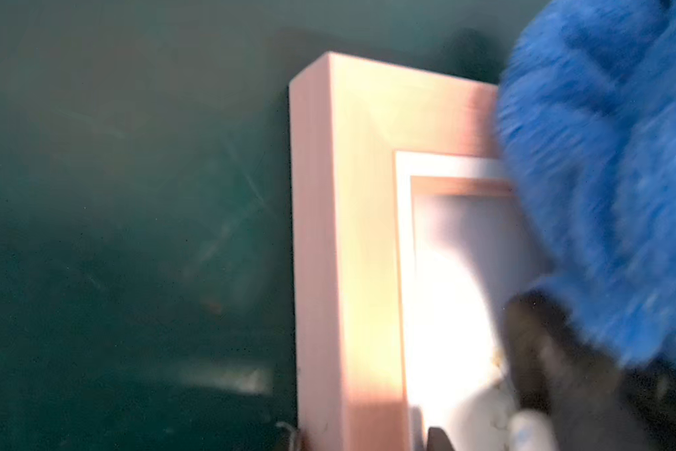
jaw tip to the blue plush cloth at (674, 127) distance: 8.0 cm.
